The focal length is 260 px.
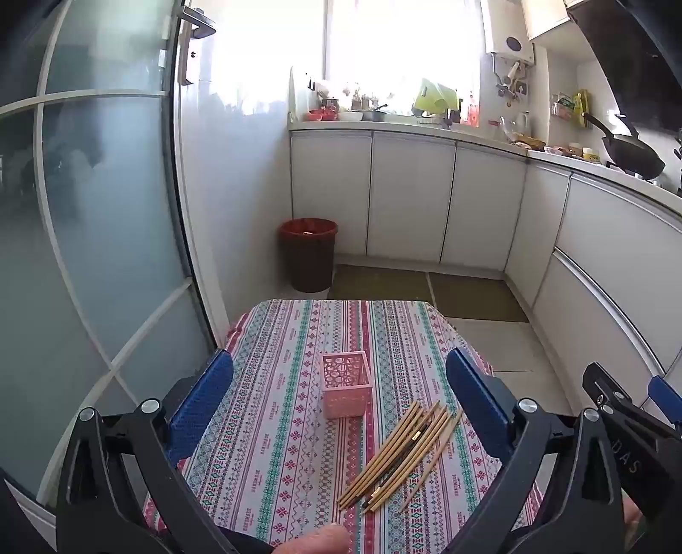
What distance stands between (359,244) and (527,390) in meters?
1.067

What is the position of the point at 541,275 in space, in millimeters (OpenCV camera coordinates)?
(887, -12, 915)

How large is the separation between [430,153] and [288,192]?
28.60 inches

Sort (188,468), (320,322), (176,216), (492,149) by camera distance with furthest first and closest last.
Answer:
(492,149) → (320,322) → (176,216) → (188,468)

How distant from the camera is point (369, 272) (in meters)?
1.420

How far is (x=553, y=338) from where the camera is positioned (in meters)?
0.787

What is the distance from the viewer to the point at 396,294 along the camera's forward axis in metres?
1.252

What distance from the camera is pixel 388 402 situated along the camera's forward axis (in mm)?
454

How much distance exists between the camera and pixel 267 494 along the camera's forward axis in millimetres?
285

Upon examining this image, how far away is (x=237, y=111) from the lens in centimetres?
67.5

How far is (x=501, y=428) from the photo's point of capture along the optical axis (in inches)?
2.43

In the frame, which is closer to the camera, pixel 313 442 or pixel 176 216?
pixel 313 442

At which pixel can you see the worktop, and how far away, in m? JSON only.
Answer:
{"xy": [273, 384], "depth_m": 0.485}

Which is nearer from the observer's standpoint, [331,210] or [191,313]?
[191,313]

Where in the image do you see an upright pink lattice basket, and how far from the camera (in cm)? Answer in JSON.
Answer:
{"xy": [346, 389], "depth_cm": 37.0}

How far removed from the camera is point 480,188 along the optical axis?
1.121m

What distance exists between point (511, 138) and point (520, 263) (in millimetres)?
773

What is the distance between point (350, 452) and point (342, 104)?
187.5 cm

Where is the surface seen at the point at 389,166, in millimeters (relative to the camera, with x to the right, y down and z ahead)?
(229, -533, 1158)
